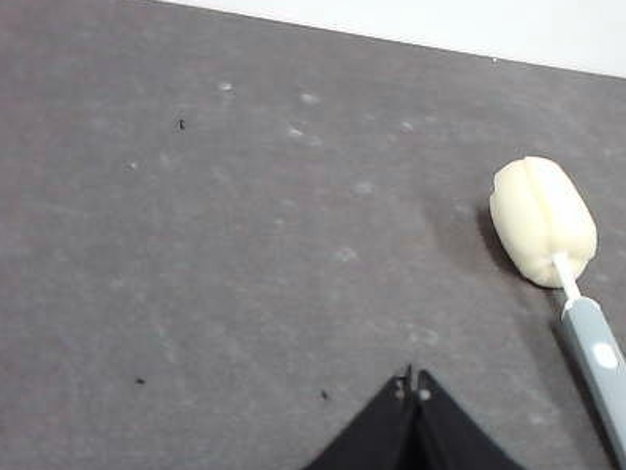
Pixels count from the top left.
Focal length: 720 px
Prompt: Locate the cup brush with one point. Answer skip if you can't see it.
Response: <590, 336>

